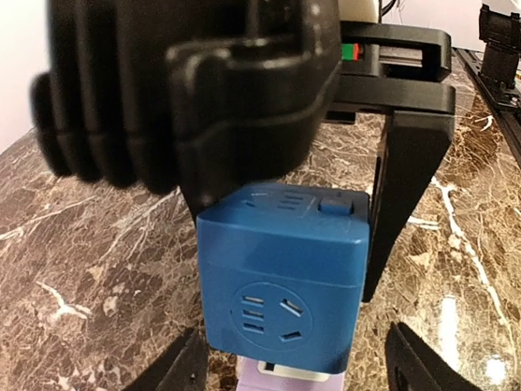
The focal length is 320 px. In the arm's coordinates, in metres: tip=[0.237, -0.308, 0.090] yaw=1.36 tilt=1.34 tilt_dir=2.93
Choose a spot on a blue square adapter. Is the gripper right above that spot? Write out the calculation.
Blue square adapter: pixel (283, 248)
Spot straight below the gripper: (299, 361)
Gap right in the image ≈ -0.003 m
Gap up in the image ≈ 0.023 m
Image right, in the arm's axes = (cos(yaw), sin(yaw)) = (cos(1.36), sin(1.36)) = (0.209, 0.978)
Image up, in the arm's axes = (-sin(yaw), cos(yaw)) = (-0.978, 0.209)
Move = gap right * image right + gap up * image up = -0.003 * (0.209, 0.978) + 0.023 * (-0.978, 0.209) = (-0.023, 0.002) m
Target = tip + move = (0.237, -0.308) + (-0.023, 0.002) = (0.214, -0.306) m
Distance to move = sqrt((-0.023)^2 + 0.002^2) = 0.023 m
Lined up (within 0.02 m)? 0.023 >= 0.02, so no
